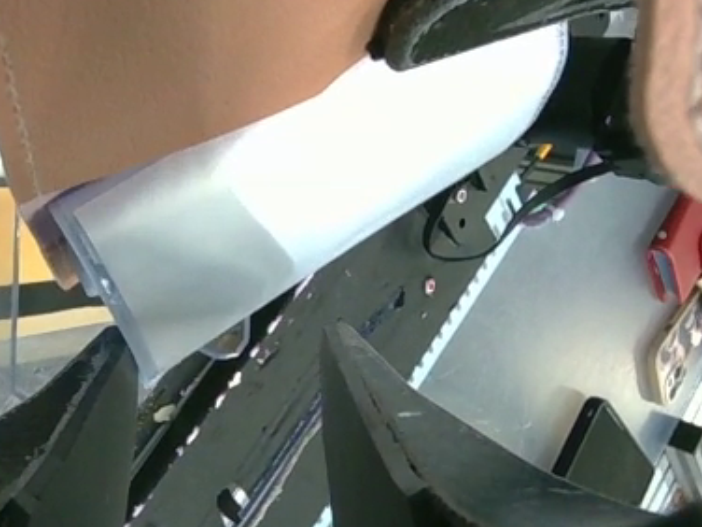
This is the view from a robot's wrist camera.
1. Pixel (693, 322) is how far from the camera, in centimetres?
76.9
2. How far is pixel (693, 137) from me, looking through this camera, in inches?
2.0
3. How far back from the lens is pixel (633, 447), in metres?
0.723
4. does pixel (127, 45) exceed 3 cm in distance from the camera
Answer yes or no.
yes
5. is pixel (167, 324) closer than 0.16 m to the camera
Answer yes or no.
yes
